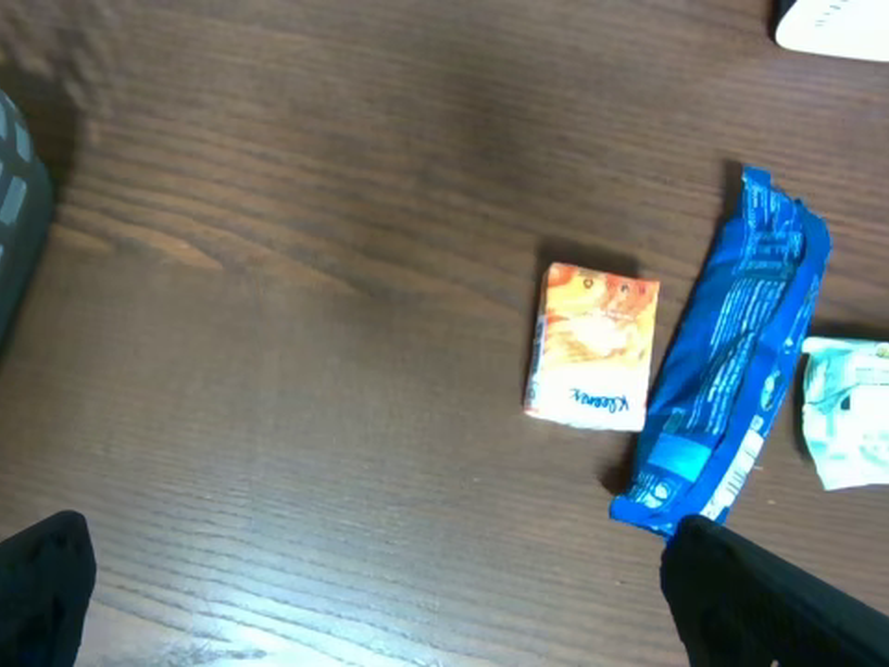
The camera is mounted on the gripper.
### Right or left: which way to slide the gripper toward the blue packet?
right

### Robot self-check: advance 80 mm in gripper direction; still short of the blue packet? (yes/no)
yes

